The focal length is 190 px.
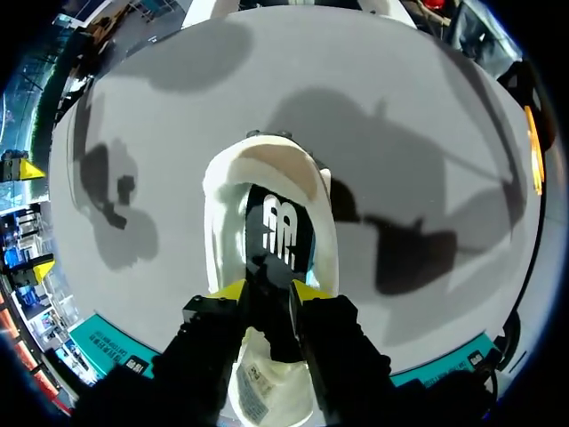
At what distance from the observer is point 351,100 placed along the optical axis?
0.160m

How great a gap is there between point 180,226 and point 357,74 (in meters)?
0.272

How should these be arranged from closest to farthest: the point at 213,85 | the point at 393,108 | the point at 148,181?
the point at 393,108 → the point at 213,85 → the point at 148,181

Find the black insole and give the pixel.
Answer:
(280, 227)

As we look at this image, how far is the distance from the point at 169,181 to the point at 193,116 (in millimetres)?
82

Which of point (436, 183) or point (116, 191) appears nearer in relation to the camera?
point (436, 183)

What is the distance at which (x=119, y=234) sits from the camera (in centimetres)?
22.6

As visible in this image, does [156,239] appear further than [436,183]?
Yes

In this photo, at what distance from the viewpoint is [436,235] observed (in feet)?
0.549

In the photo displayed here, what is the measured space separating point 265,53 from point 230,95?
0.068 m

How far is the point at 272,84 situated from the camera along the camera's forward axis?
168 mm

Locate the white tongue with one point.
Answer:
[253,387]

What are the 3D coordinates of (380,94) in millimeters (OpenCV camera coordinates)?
(114, -128, 153)

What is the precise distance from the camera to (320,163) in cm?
17.5

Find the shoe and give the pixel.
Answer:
(218, 231)

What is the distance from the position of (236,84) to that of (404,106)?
0.625ft

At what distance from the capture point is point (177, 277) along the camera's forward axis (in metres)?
0.219

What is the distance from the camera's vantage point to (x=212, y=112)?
18.0cm

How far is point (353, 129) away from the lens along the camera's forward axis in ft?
0.543

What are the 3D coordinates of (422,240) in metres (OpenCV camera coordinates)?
(0.172, 0.034, 0.171)
